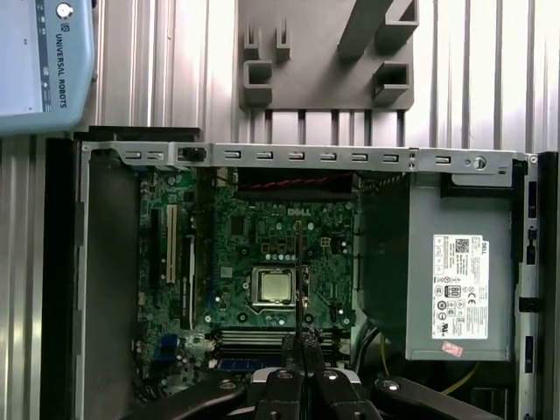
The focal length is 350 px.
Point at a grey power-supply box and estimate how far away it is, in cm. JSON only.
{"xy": [446, 272], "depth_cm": 25.7}
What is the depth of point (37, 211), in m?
0.403
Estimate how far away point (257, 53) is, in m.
0.393
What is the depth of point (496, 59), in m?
0.417
